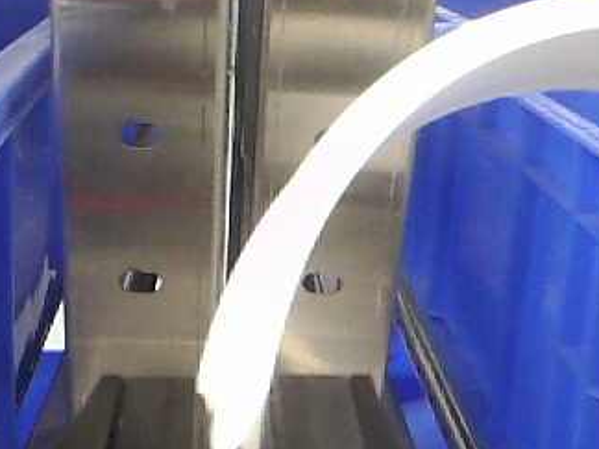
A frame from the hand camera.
Give me the depth of pixel (191, 339). Reply in plain English.

310 mm or so.

Give me the depth of pixel (494, 335). Reply in plain English.

438 mm or so.

Give me the depth of pixel (411, 320). Reply in plain English.

567 mm or so.

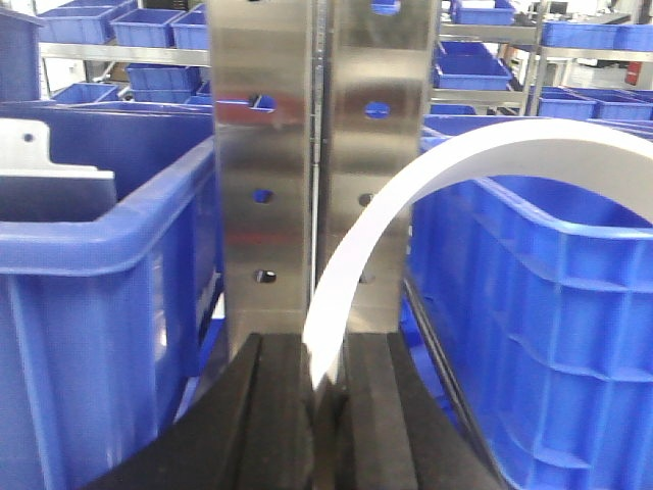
Give me the depth of pixel (88, 420). Reply in plain English.

235 mm or so.

Give me the depth of pixel (345, 392). Reply in plain English.

91 mm or so.

Give me the depth of pixel (396, 41). Reply in plain English.

236 mm or so.

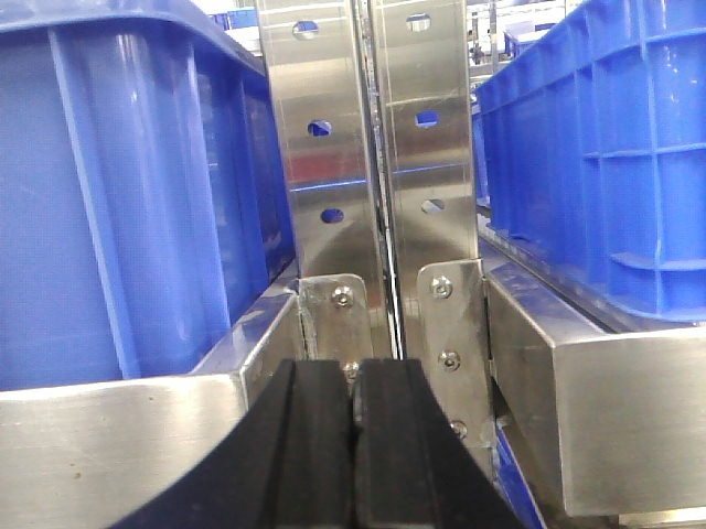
Give me the depth of pixel (314, 31). Reply in plain English.

284 mm or so.

Give me the depth of pixel (254, 420). Reply in plain English.

88 mm or so.

Give me the depth of pixel (412, 81). Reply in plain English.

273 mm or so.

